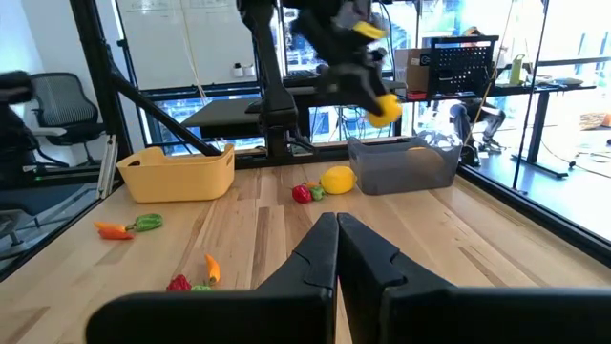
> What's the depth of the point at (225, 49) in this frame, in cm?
301.5 cm
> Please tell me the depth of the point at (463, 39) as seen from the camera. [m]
2.165 m
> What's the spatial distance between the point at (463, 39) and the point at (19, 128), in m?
2.418 m
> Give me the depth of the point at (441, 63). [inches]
87.6 in
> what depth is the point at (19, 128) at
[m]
0.669 m
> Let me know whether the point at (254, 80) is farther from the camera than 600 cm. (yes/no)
no
